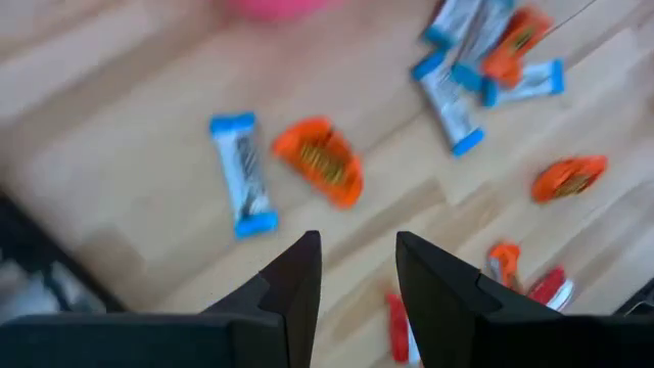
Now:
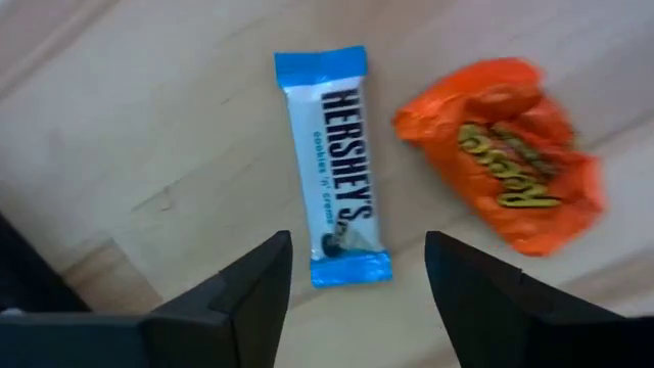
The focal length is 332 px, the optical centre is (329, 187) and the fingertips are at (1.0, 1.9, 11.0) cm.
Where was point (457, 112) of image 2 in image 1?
[299, 142]
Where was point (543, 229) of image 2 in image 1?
[346, 195]
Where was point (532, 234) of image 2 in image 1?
[342, 198]
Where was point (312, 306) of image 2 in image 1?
[235, 252]
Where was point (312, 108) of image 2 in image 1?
[231, 143]
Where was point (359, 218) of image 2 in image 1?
[259, 195]
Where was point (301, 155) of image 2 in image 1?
[227, 166]
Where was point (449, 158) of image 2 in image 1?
[299, 163]
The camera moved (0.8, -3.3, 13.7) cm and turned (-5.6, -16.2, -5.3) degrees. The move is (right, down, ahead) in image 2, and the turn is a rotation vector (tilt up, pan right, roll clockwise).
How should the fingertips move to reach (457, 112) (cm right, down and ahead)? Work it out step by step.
Match in image 1: (299, 142)
Lens distortion: small
Corrected for the turn = (299, 142) rotated by (5.6, 16.2, 5.3) degrees = (400, 109)
Parallax in x = 400 − 457 = -57 px
Pixels from centre = 400 − 329 = 71 px
Depth = (focal length × move right − pixels from centre × move ahead) / parallax = (332 × 0.8 − 71 × 13.7) / (-57) = (265.6 − 972.7) / (-57) = -707.1 / (-57) = 12.4 cm
Right of the camera = (x − centre x) × depth / focal length = (457 − 329) × 12.4 / 332 = 4.8 cm
Down from the camera = (y − centre y) × depth / focal length = (112 − 187) × 12.4 / 332 = -2.8 cm
From the fingertips = (right, down, depth) − fingertips = (4.8, -2.8, 12.4) − (1.0, 1.9, 11.0) = (3.8, -4.7, 1.4) cm
Between the fingers? no
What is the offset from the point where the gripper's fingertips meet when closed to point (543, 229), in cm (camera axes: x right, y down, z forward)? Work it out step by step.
Match in image 1: (346, 195)
Lens distortion: small
Corrected for the turn = (346, 195) rotated by (5.6, 16.2, 5.3) degrees = (445, 168)
Parallax in x = 445 − 543 = -98 px
Pixels from centre = 445 − 329 = 116 px
Depth = (focal length × move right − pixels from centre × move ahead) / parallax = (332 × 0.8 − 116 × 13.7) / (-98) = (265.6 − 1589.2) / (-98) = -1323.6 / (-98) = 13.5 cm
Right of the camera = (x − centre x) × depth / focal length = (543 − 329) × 13.5 / 332 = 8.7 cm
Down from the camera = (y − centre y) × depth / focal length = (229 − 187) × 13.5 / 332 = 1.7 cm
From the fingertips = (right, down, depth) − fingertips = (8.7, 1.7, 13.5) − (1.0, 1.9, 11.0) = (7.7, -0.2, 2.5) cm
Between the fingers? no
